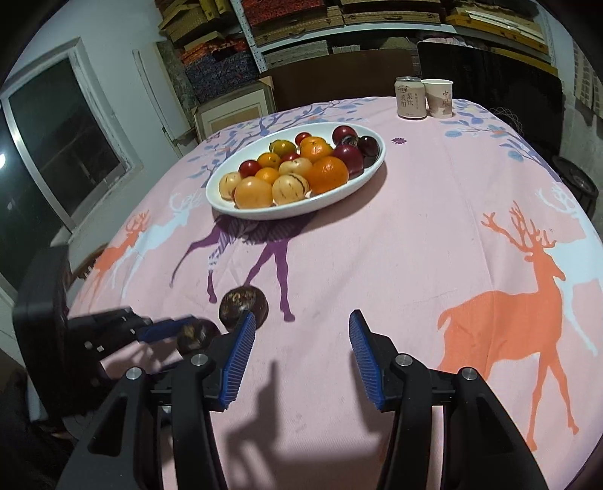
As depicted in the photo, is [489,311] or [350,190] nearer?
[489,311]

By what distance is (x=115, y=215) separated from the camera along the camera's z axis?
102.0 cm

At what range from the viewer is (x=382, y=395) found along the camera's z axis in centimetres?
6.4

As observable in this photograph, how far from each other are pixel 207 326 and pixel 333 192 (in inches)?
6.47

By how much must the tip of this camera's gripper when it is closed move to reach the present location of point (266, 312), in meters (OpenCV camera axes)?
(-0.032, 0.009, 0.057)

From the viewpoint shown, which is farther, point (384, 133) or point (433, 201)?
point (384, 133)

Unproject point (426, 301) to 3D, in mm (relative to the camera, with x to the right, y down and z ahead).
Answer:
(92, 33, 154)

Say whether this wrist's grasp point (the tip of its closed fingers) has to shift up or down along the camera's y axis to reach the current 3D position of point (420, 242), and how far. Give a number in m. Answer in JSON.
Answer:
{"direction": "up", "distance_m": 0.050}

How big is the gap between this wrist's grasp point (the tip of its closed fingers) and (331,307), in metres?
0.053

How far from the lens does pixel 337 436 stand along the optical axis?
0.370 ft

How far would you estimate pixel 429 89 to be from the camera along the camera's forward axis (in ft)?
1.068

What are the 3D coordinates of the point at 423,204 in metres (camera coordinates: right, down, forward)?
(0.128, -0.056, 0.219)

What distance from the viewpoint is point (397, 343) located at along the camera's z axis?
0.143 m

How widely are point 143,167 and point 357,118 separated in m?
1.364

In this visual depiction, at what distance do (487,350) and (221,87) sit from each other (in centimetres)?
184.4

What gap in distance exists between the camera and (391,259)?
0.619 ft

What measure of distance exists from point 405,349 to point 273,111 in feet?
4.693

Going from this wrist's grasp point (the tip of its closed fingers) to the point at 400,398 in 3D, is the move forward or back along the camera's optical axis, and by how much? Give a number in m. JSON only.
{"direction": "back", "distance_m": 0.068}

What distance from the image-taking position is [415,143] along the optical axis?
0.312 meters

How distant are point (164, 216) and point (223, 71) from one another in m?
1.471

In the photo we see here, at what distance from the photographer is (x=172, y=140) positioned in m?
1.287

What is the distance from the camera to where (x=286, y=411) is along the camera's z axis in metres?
0.133

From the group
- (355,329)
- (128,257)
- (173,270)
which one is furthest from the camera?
(128,257)

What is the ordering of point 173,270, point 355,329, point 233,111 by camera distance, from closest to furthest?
point 355,329, point 173,270, point 233,111

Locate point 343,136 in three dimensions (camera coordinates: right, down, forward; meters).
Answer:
(0.057, -0.173, 0.299)

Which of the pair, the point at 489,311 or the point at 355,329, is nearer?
the point at 355,329

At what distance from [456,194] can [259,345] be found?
25.6 cm
